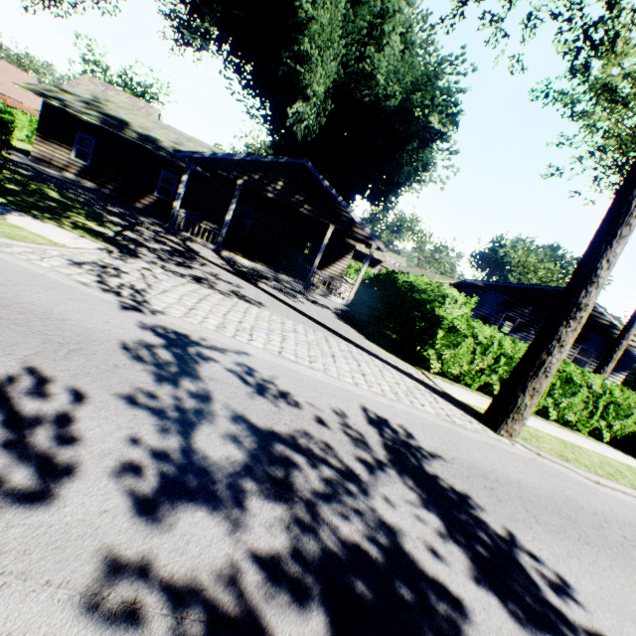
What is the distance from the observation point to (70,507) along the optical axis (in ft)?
7.55

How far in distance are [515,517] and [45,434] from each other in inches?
233

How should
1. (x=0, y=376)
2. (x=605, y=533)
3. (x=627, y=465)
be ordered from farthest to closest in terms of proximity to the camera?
1. (x=627, y=465)
2. (x=605, y=533)
3. (x=0, y=376)

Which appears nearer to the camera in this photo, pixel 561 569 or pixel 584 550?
pixel 561 569

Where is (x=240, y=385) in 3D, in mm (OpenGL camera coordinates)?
(-1187, -1034, -4902)

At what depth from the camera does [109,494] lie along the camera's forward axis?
2.51m

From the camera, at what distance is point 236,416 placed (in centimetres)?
411

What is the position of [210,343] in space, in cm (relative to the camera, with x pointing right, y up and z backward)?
(-197, -46, -581)

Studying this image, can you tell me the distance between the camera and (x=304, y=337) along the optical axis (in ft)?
28.1

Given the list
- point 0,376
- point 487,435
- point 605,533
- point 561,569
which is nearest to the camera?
point 0,376

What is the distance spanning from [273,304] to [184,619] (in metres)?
9.19

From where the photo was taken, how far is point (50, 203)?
10906 mm

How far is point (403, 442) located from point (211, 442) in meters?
3.32

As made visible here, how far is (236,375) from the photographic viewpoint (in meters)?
5.12

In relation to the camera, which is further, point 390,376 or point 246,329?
point 390,376

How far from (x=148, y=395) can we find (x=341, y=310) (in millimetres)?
12367

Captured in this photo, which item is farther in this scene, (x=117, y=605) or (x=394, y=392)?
(x=394, y=392)

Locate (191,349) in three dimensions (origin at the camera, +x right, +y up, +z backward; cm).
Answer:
(-211, -52, -529)

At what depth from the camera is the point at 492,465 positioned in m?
6.04

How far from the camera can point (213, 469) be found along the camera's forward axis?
3.17 metres

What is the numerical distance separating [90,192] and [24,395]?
18759 millimetres

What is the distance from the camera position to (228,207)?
2053 centimetres

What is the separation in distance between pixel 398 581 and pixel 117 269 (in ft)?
25.5
